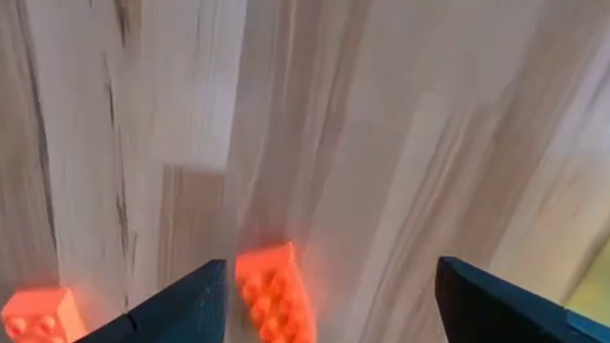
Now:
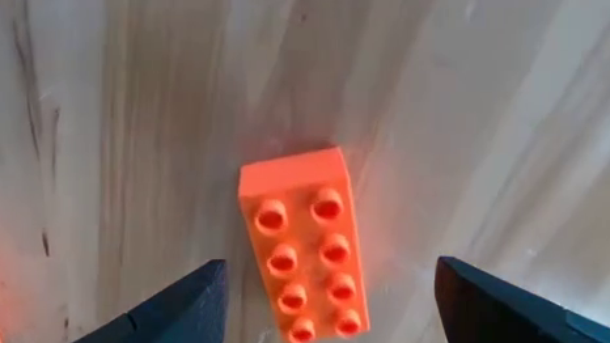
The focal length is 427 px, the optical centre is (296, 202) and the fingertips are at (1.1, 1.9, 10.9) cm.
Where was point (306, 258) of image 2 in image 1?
[274, 306]
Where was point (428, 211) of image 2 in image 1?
[345, 276]
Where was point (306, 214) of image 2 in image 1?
[272, 281]
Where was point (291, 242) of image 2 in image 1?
[265, 297]
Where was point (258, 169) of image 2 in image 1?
[245, 257]
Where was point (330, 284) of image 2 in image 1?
[289, 320]
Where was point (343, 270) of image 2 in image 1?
[296, 311]
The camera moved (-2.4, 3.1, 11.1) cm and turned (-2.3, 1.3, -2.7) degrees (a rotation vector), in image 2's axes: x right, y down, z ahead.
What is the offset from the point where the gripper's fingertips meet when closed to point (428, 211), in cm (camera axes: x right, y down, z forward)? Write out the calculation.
In image 1: (345, 276)
Lens distortion: small
Corrected for the turn = (345, 276) rotated by (2.3, -1.3, 2.7) degrees = (332, 260)
Disparity in x = 332 − 428 = -96 px
Pixels from centre = 332 − 296 = 36 px
Depth = (focal length × move right − pixels from centre × move ahead) ÷ disparity = (427 × (-2.4) − 36 × 11.1) ÷ (-96) = (-1024.8 − 399.6) ÷ (-96) = -1424.4 ÷ (-96) = 14.8 cm
Right of the camera = (x − centre x) × depth ÷ focal length = (428 − 296) × 14.8 ÷ 427 = 4.6 cm
Down from the camera = (y − centre y) × depth ÷ focal length = (211 − 202) × 14.8 ÷ 427 = 0.3 cm
From the fingertips = (right, down, depth) − fingertips = (4.6, 0.3, 14.8) − (1.1, 1.9, 10.9) = (3.5, -1.6, 3.9) cm
Between the fingers? no
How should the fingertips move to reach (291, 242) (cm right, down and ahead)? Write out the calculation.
In image 1: (265, 297)
Lens distortion: small, but the shift is too small to rely on once the turn is undone
Depth ≈ 11.8 cm
Right of the camera = (x − centre x) × depth ÷ focal length = (291 − 296) × 11.8 ÷ 427 = -0.1 cm
Down from the camera = (y − centre y) × depth ÷ focal length = (242 − 202) × 11.8 ÷ 427 = 1.1 cm
From the fingertips = (right, down, depth) − fingertips = (-0.1, 1.1, 11.8) − (1.1, 1.9, 10.9) = (-1.2, -0.8, 0.9) cm
Between the fingers? maybe
